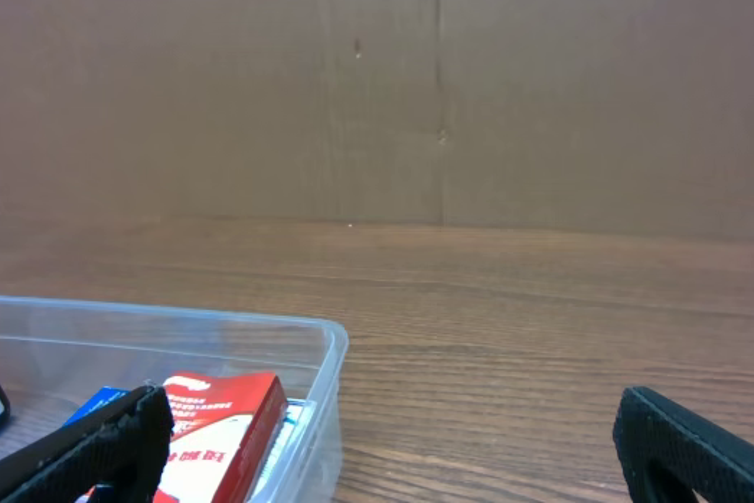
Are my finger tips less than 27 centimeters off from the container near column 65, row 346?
Nope
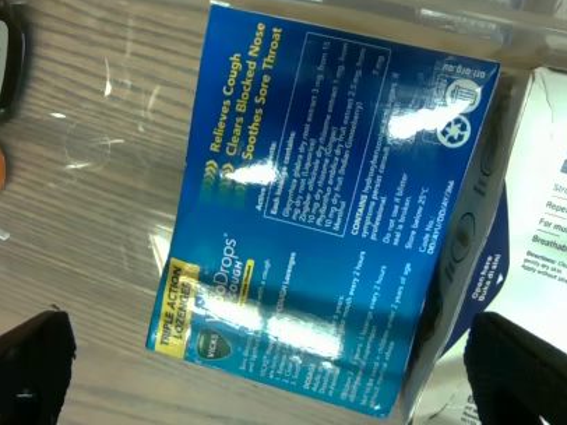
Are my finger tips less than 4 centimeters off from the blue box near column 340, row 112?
Nope
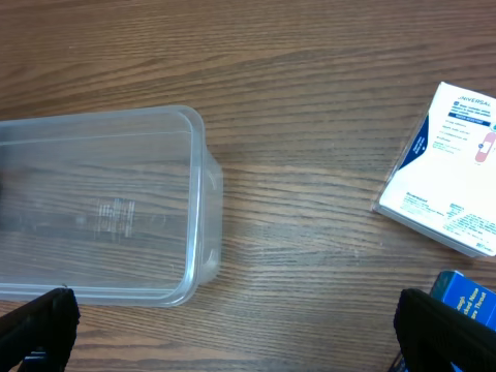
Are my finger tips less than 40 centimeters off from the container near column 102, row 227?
Yep
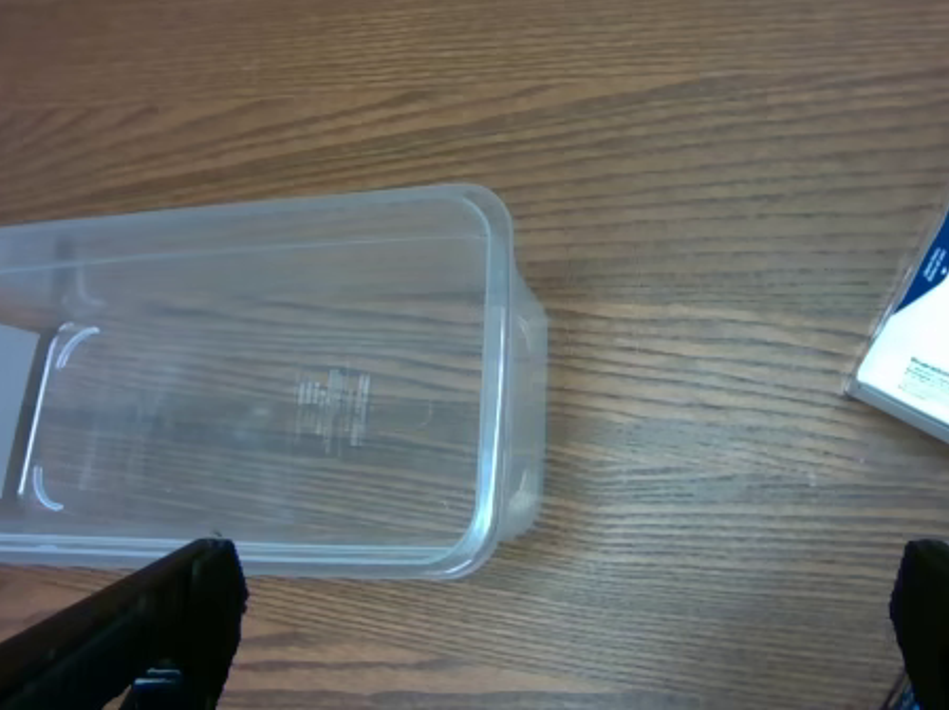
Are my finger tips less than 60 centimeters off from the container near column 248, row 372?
Yep
